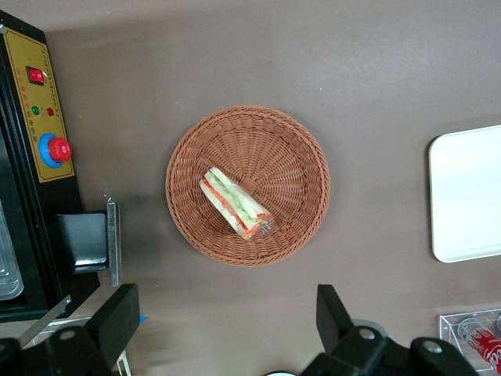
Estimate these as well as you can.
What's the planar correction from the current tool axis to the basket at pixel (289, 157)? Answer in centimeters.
It's 8.3 cm to the right and 4.9 cm up in the gripper's frame.
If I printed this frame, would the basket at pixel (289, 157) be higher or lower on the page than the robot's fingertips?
In the frame, the basket at pixel (289, 157) appears higher than the robot's fingertips.
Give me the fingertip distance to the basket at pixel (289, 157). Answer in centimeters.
Distance is 43.0 cm.
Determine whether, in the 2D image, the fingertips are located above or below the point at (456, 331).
In the 2D image, the fingertips are above the point at (456, 331).
